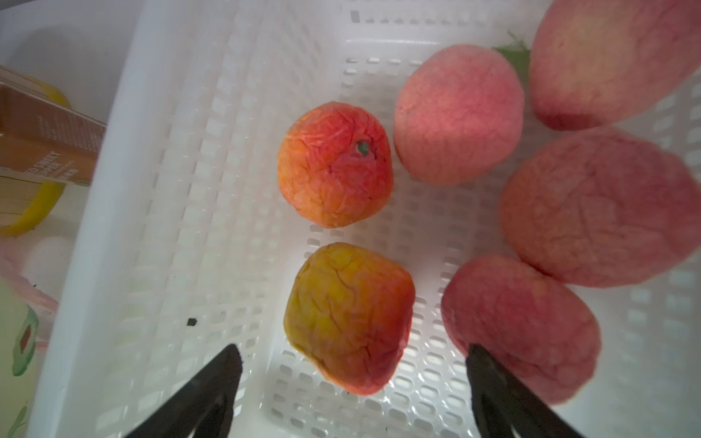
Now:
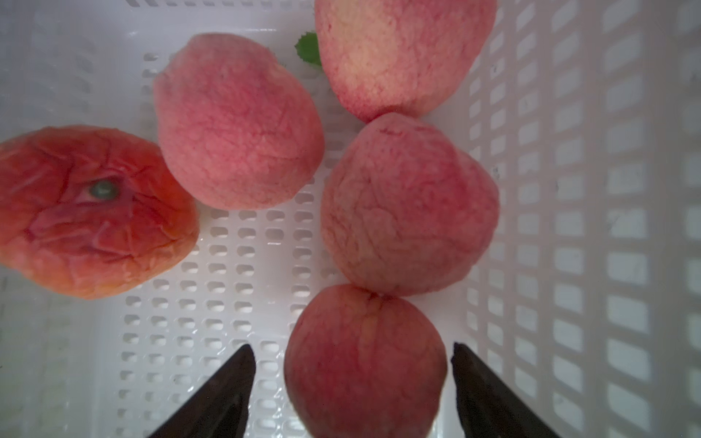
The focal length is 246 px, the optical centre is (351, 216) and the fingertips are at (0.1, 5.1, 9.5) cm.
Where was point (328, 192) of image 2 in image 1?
[530, 177]
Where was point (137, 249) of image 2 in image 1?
[374, 193]
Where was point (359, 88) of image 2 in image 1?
[572, 93]
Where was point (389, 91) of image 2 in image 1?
[604, 98]
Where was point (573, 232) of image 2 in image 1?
out of view
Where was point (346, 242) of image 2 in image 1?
[546, 219]
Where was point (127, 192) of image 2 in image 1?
[372, 153]
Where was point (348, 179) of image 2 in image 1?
[564, 169]
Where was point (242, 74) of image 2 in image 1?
[504, 75]
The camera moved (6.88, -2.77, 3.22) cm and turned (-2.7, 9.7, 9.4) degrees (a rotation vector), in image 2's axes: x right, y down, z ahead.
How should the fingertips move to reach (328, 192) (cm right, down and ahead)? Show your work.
Match in image 1: (530, 177)
Lens distortion: small
Corrected for the turn = (530, 177) rotated by (2.7, -9.7, -9.4) degrees = (466, 146)
Parallax in x = 466 - 328 = 138 px
Pixels from centre = 466 - 351 = 115 px
Depth = (focal length · move right - pixels from centre · move ahead) / parallax = (246 · 6.88 - 115 · 3.22) / 138 = (1692.48 - 370.3) / 138 = 1322.18 / 138 = 9.6 cm
Right of the camera = (x - centre x) · depth / focal length = (328 - 351) · 9.6 / 246 = -0.9 cm
Down from the camera = (y - centre y) · depth / focal length = (192 - 216) · 9.6 / 246 = -0.9 cm
Offset = (right, down, depth) - fingertips = (-0.9, -0.9, 9.6) - (0.1, 5.1, 9.5) = (-1.0, -6.0, 0.1) cm
Between the fingers? no
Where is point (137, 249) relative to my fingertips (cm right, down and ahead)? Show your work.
Match in image 1: (374, 193)
Lens distortion: small
Corrected for the turn = (374, 193) rotated by (2.7, -9.7, -9.4) degrees = (327, 181)
Parallax in x = 327 - 137 = 190 px
Pixels from centre = 327 - 351 = -24 px
Depth = (focal length · move right - pixels from centre · move ahead) / parallax = (246 · 6.88 - (-24) · 3.22) / 190 = (1692.48 - (-77.28)) / 190 = 1769.76 / 190 = 9.3 cm
Right of the camera = (x - centre x) · depth / focal length = (137 - 351) · 9.3 / 246 = -8.1 cm
Down from the camera = (y - centre y) · depth / focal length = (249 - 216) · 9.3 / 246 = 1.2 cm
Offset = (right, down, depth) - fingertips = (-8.1, 1.2, 9.3) - (0.1, 5.1, 9.5) = (-8.2, -3.9, -0.2) cm
Between the fingers? no
